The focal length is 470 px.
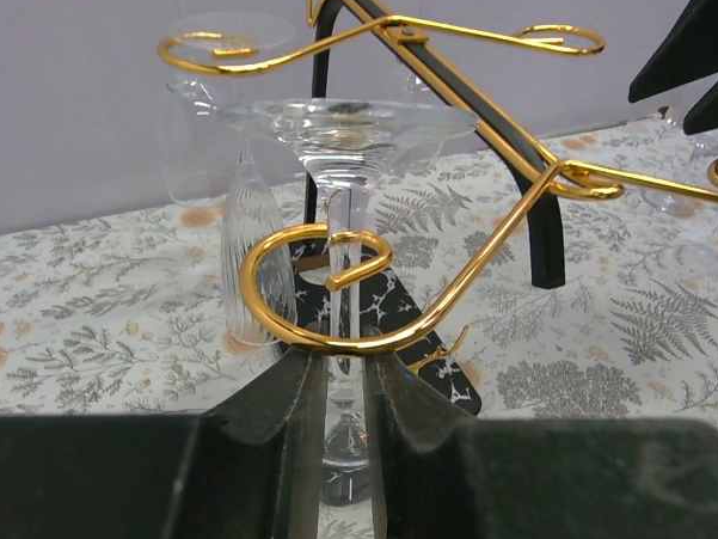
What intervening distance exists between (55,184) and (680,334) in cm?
69.5

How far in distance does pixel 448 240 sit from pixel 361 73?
24.3 centimetres

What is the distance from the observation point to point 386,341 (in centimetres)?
12.0

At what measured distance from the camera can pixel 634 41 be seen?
2.558 feet

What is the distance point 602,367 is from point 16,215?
0.646 m

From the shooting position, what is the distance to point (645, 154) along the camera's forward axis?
77.6 centimetres

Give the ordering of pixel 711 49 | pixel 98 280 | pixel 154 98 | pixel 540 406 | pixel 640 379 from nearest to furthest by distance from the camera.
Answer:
pixel 711 49 → pixel 540 406 → pixel 640 379 → pixel 98 280 → pixel 154 98

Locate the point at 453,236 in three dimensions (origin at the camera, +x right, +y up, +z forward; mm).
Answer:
(115, 41, 577)

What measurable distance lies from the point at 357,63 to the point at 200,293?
347 mm

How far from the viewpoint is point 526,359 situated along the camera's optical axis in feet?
1.454

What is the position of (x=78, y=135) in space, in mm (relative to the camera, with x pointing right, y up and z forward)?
(-305, 145, 501)

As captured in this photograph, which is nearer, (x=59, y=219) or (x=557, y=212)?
(x=557, y=212)

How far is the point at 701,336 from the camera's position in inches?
18.98

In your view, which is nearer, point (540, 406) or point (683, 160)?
point (540, 406)

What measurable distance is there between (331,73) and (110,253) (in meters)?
0.339

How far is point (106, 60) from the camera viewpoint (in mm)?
470

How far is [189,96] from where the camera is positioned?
1.215ft

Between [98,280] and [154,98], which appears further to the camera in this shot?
[154,98]

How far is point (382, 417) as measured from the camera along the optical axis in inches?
3.09

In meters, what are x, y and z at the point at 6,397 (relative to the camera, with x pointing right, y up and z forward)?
(-0.291, -0.105, 0.375)

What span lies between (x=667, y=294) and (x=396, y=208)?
0.328 meters

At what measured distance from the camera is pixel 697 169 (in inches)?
29.59

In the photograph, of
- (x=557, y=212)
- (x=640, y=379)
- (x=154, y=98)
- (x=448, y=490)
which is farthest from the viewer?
(x=154, y=98)
